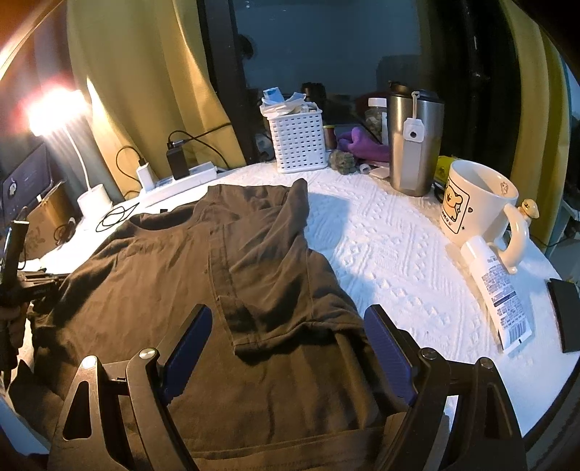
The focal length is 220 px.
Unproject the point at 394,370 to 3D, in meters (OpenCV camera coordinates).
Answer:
(0.042, 0.048, 0.071)

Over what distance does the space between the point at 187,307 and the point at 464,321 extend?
26.6 centimetres

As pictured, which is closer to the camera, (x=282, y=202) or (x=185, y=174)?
(x=282, y=202)

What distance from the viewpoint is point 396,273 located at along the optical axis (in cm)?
20.1

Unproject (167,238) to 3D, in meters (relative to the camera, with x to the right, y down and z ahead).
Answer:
(-0.179, -0.014, 0.297)

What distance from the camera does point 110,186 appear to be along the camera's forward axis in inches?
17.41

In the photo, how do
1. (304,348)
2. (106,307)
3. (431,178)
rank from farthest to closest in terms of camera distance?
(431,178) → (106,307) → (304,348)

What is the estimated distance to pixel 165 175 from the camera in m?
0.46

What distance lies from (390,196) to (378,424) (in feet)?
0.97

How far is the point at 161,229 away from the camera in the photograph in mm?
321

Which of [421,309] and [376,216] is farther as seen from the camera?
[376,216]

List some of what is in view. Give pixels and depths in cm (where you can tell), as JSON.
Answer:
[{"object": "steel tumbler", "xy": [415, 146], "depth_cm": 23.3}, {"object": "power strip", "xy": [190, 179], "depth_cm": 43.5}, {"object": "lotion tube", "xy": [498, 290]}, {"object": "white textured table cover", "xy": [392, 254], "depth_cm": 22.0}, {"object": "white basket", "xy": [299, 140], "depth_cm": 37.2}, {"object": "dark brown T-shirt", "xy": [174, 275], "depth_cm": 24.0}]

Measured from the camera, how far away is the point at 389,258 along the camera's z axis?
8.53 inches

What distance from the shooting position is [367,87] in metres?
0.47

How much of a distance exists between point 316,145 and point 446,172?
24.2 centimetres

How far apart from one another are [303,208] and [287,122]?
0.628ft

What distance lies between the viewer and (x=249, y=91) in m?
0.41

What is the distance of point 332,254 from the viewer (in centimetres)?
23.6
